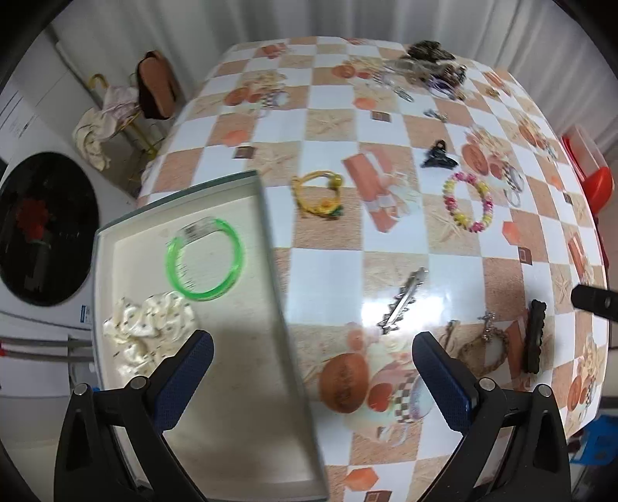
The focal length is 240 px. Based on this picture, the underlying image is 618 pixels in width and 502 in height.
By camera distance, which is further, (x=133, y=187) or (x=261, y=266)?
(x=133, y=187)

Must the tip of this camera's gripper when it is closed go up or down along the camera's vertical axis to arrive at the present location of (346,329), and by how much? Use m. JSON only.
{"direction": "down", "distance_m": 0.019}

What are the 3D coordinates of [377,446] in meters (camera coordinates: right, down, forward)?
(0.058, 0.161, 0.159)

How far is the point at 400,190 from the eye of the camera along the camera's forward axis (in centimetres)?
22.4

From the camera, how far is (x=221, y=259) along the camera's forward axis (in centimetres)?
20.9

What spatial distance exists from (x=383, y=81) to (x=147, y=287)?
0.43 metres

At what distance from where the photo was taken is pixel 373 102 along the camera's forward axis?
0.875ft

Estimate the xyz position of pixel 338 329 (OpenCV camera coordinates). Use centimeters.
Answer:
(2.2, 5.5, 19.2)

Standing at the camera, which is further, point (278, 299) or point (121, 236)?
point (121, 236)

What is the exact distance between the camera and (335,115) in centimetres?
26.1

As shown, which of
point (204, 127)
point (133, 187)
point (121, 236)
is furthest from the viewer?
point (133, 187)

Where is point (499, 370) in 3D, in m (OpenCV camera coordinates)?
(0.188, 0.107, 0.165)

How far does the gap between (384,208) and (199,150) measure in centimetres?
23.6

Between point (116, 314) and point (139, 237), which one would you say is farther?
point (139, 237)

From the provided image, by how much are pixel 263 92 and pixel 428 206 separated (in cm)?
28.3

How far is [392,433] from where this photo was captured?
0.530 feet

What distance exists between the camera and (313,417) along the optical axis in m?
0.17

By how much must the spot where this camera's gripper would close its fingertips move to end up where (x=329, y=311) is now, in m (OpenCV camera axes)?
(0.015, 0.005, 0.066)

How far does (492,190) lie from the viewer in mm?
219

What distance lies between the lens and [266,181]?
236 mm

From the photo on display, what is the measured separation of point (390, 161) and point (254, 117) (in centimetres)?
18.5

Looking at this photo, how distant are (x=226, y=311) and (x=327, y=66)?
40.3 centimetres

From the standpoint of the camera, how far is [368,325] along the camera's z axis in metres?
0.19

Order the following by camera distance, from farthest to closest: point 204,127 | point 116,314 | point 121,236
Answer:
point 204,127, point 121,236, point 116,314

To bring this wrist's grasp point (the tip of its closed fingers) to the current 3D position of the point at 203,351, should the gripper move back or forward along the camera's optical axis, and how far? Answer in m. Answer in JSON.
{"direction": "back", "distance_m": 0.038}

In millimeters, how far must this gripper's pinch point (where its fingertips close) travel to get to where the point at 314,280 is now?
77

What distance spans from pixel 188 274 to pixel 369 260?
16.9 cm
